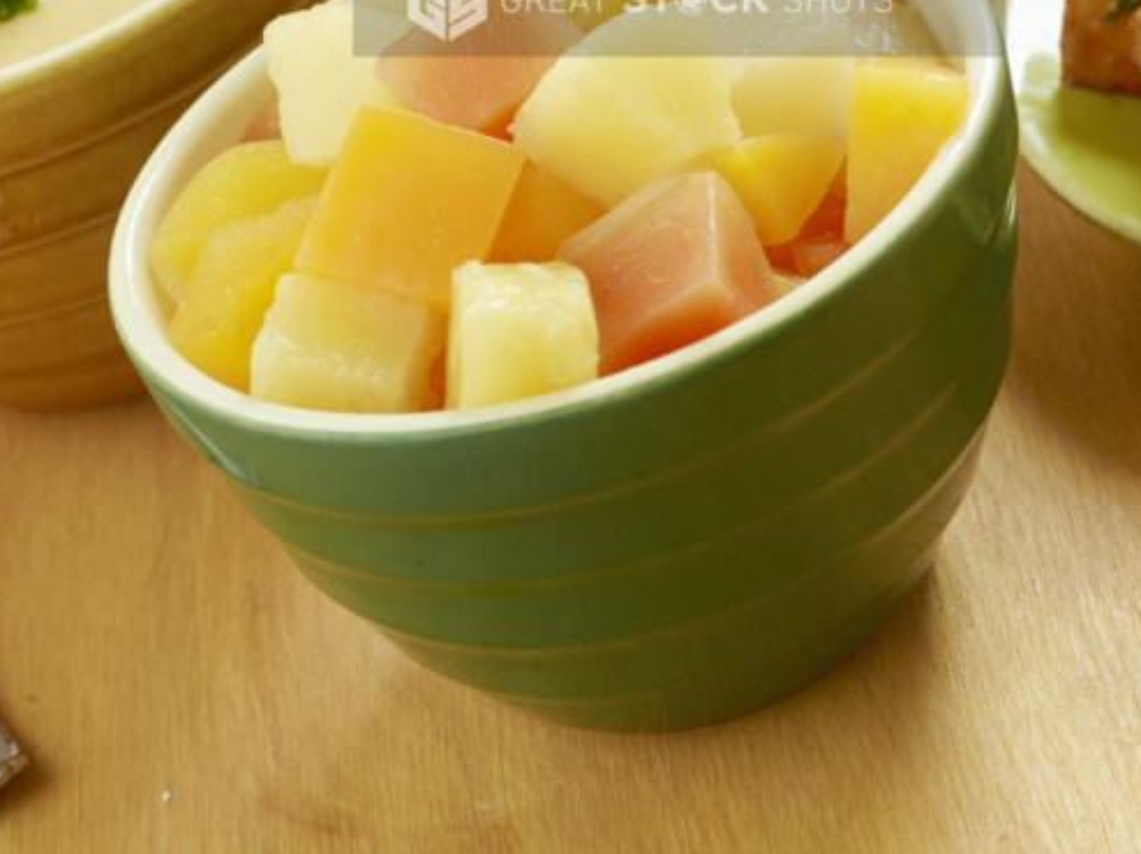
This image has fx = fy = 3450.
Prompt: Going by depth from the camera, is the green ceramic bowl near column 657, row 455 the nearer one relative to pixel column 185, row 596? Write 1 for yes and 0 for no.
Response: 1

Prompt: If you measured straight from the cream ceramic soup bowl near column 12, row 139 to the green ceramic bowl near column 657, row 455 with a ruler, what would you get?
Response: 131 millimetres or so.

Prompt: Please verify whether the lens is less than 800 millimetres from the cream ceramic soup bowl near column 12, row 139. Write 1 for yes and 0 for no.
Response: 1

Prompt: Please tell me the depth of pixel column 703, row 649 as seen from the camera.
Response: Pixel column 703, row 649 sits about 458 millimetres away.

Prompt: Give me the direct distance from pixel column 703, row 649 to pixel column 17, row 153.
Response: Around 133 millimetres.

Prompt: Pixel column 726, row 79 is how far from pixel column 185, row 596?
Response: About 129 millimetres, straight-line.

